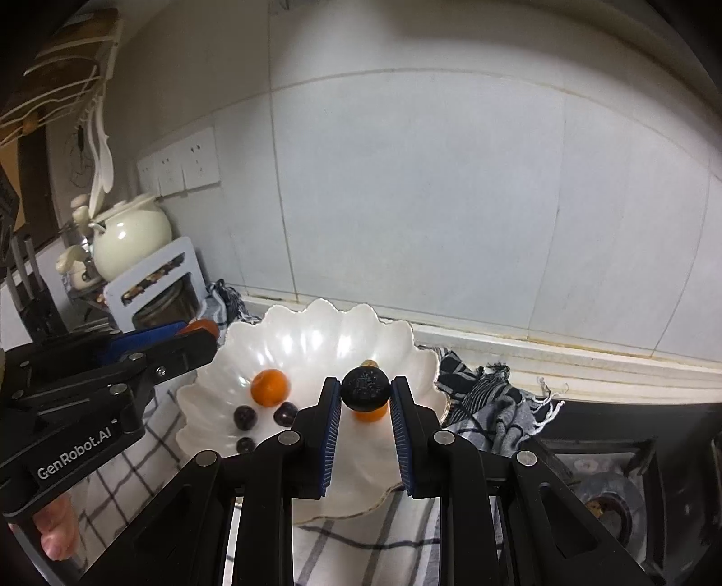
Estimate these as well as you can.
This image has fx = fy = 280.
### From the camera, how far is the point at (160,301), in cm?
36.1 cm.

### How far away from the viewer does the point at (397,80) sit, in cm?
21.0 cm.

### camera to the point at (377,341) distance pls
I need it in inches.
13.9 in.

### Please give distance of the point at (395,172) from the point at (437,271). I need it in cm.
12.7 cm.

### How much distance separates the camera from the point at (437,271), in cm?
32.5 cm.

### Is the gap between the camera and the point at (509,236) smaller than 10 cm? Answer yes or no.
No.

